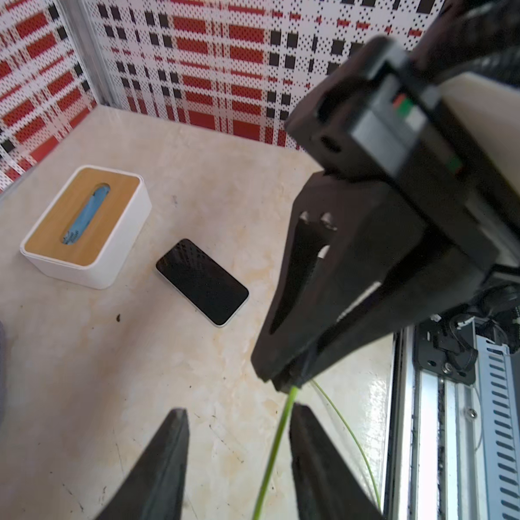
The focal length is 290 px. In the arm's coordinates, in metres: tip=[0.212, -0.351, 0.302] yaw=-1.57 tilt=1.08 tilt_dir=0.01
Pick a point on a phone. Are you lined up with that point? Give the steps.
Phone: pixel (199, 278)
Where the gripper would land if lowered vertically: (244, 461)
Error right in the image ≈ -0.065 m
Error up in the image ≈ 0.219 m
Image right, in the arm's axes = (cos(yaw), sin(yaw)) = (cos(-1.57), sin(-1.57)) = (0.001, -1.000)
Image up, in the arm's axes = (-sin(yaw), cos(yaw)) = (1.000, 0.001)
Move = error right × image right + error up × image up = -0.065 × (0.001, -1.000) + 0.219 × (1.000, 0.001) = (0.219, 0.065) m
New position = tip + move = (0.212, -0.351) + (0.219, 0.065) = (0.431, -0.286) m
Distance to move = √(0.219² + 0.065²) = 0.228 m
Lined up (within 0.02 m)? 0.228 ≥ 0.02, so no
